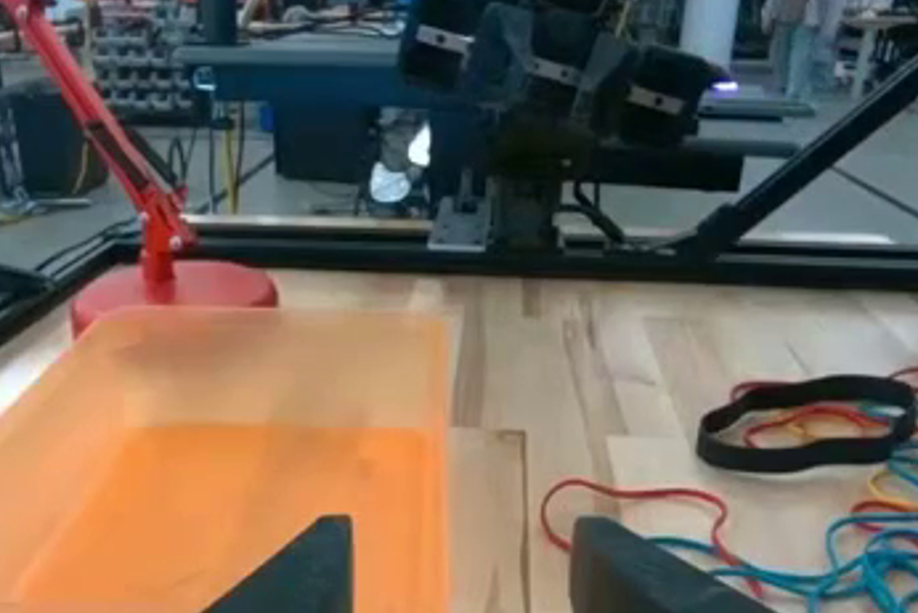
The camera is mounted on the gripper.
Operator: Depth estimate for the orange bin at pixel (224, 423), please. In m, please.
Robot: 0.376
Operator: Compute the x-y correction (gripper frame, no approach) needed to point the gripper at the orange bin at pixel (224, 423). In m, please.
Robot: left: 0.082, down: 0.081
